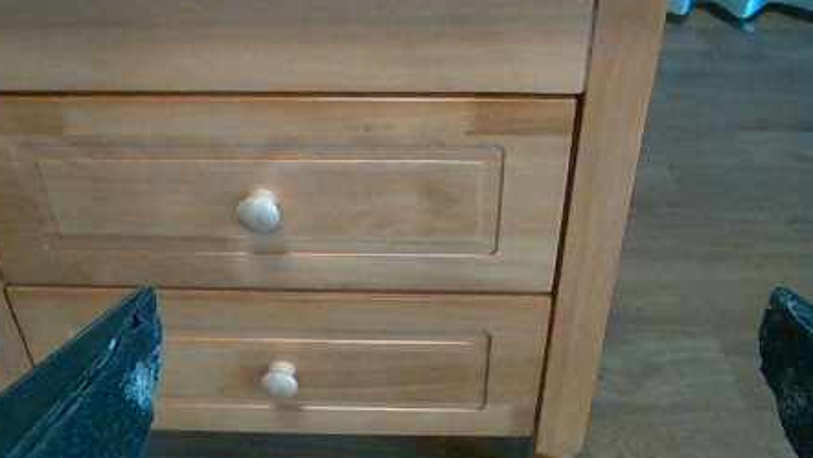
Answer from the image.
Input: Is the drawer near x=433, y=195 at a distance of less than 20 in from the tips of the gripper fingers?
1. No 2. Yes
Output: 2. Yes
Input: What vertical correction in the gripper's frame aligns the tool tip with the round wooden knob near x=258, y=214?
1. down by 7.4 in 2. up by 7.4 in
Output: 1. down by 7.4 in
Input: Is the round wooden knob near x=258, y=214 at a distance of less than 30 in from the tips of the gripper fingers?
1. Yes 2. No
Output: 1. Yes
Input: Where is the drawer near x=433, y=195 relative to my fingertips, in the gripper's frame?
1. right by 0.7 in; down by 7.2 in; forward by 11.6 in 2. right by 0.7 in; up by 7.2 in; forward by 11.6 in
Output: 1. right by 0.7 in; down by 7.2 in; forward by 11.6 in
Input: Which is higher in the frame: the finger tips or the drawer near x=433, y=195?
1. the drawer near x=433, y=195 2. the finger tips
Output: 1. the drawer near x=433, y=195
